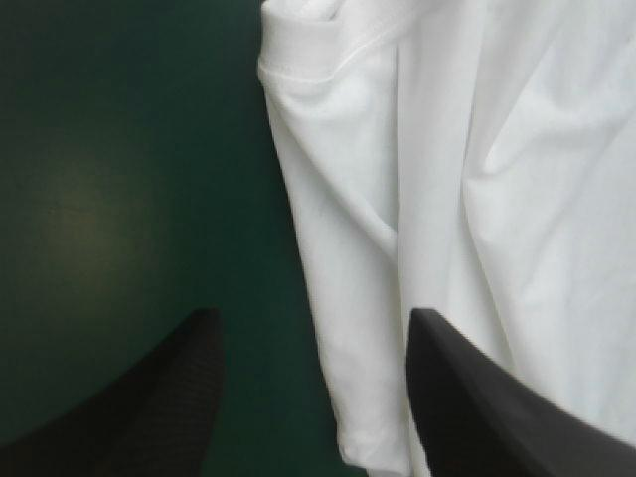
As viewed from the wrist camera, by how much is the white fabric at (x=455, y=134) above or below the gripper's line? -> Jog 1.2 inches up.
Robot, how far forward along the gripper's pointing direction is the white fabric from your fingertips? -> About 3.8 inches along the axis.
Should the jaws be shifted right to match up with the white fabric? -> Yes.
